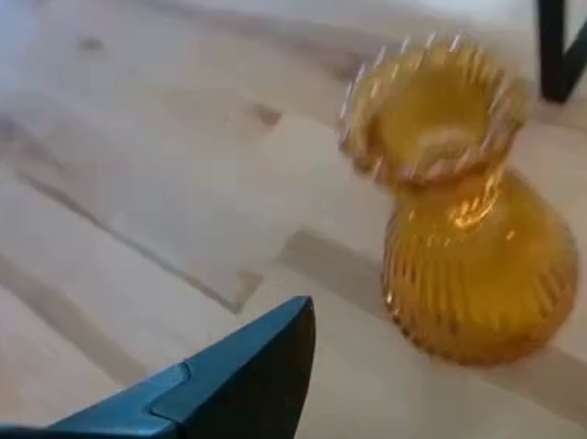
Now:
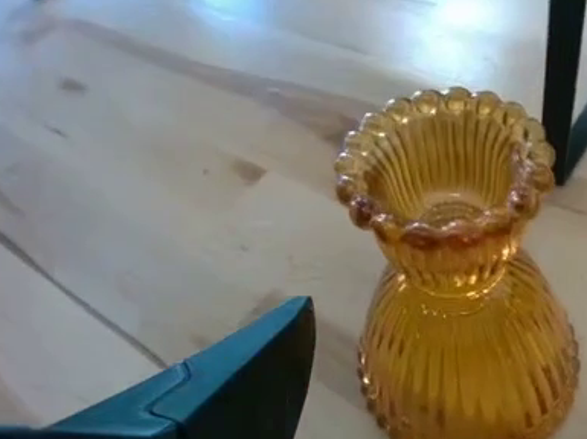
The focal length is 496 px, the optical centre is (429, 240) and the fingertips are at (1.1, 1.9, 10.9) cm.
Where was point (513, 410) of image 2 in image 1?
[516, 318]
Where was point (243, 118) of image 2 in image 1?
[256, 62]
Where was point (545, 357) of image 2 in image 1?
[542, 270]
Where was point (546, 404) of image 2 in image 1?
[546, 310]
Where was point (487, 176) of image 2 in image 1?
[472, 115]
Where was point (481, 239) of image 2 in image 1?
[463, 177]
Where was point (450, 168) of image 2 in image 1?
[439, 111]
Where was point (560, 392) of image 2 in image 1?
[559, 298]
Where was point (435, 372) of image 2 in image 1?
[444, 290]
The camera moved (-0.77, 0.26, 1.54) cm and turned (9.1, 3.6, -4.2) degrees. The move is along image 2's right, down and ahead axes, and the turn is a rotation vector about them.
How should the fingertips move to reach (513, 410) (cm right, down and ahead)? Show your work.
Same point in image 1: (516, 318)
Lens distortion: small
Corrected for the turn = (516, 318) rotated by (-9.1, -3.6, 4.2) degrees = (478, 406)
Shift in x = 478 - 513 = -35 px
Pixels from centre = 478 - 429 = 49 px
Depth = (focal length * move right - pixels from centre * move ahead) / shift = (496 * (-0.77) - 49 * 1.54) / (-35) = (-381.92 - 75.46) / (-35) = -457.38 / (-35) = 13.1 cm
Right of the camera = (x - centre x) * depth / focal length = (513 - 429) * 13.1 / 496 = 2.2 cm
Down from the camera = (y - centre y) * depth / focal length = (410 - 240) * 13.1 / 496 = 4.5 cm
Offset = (right, down, depth) - fingertips = (2.2, 4.5, 13.1) - (1.1, 1.9, 10.9) = (1.1, 2.6, 2.2) cm
Would closing now pinch that exact spot? no
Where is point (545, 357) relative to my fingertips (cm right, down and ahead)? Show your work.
Same point in image 1: (542, 270)
Lens distortion: small
Corrected for the turn = (542, 270) rotated by (-9.1, -3.6, 4.2) degrees = (506, 357)
Shift in x = 506 - 545 = -39 px
Pixels from centre = 506 - 429 = 77 px
Depth = (focal length * move right - pixels from centre * move ahead) / shift = (496 * (-0.77) - 77 * 1.54) / (-39) = (-381.92 - 118.58) / (-39) = -500.5 / (-39) = 12.8 cm
Right of the camera = (x - centre x) * depth / focal length = (545 - 429) * 12.8 / 496 = 3.0 cm
Down from the camera = (y - centre y) * depth / focal length = (357 - 240) * 12.8 / 496 = 3.0 cm
Offset = (right, down, depth) - fingertips = (3.0, 3.0, 12.8) - (1.1, 1.9, 10.9) = (1.9, 1.1, 1.9) cm
Would closing now pinch that exact spot? maybe
